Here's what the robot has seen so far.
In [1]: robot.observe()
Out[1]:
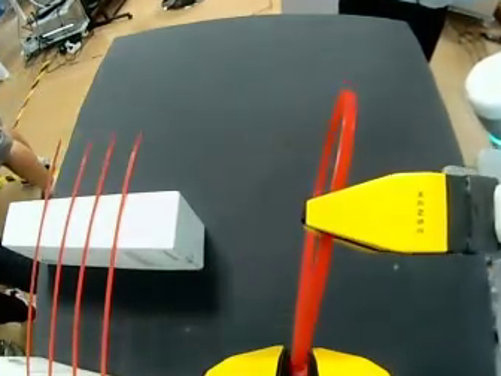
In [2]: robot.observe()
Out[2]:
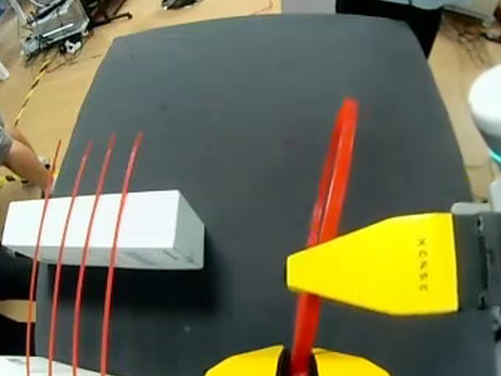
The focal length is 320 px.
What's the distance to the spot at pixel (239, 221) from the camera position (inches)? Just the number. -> 16.7
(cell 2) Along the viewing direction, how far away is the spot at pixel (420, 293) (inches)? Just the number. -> 2.7
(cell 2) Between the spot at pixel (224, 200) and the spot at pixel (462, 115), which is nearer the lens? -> spot at pixel (224, 200)
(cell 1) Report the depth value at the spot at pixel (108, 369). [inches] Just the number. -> 13.9
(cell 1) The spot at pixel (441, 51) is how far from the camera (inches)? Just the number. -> 61.8
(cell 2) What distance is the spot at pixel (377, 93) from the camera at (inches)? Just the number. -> 19.5
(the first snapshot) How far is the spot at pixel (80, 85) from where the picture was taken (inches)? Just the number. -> 71.1
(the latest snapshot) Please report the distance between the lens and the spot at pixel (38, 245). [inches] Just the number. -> 12.7
